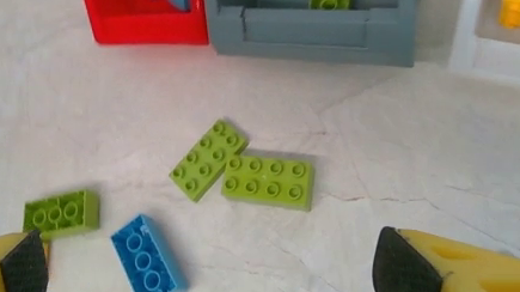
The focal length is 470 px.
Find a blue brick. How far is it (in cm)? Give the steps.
Position in the image: (148, 261)
Opposite edges: (126, 274), (171, 251)
Size in the image = sqrt((171 - 126)^2 + (274 - 251)^2) = 51 px
True size ≈ 3.7 cm
Depth = focal length * true size / size in the image = 470 * 3.7 / 51 = 34.1 cm
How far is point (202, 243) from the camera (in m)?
0.358
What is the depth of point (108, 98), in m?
0.458
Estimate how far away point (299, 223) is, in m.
0.338
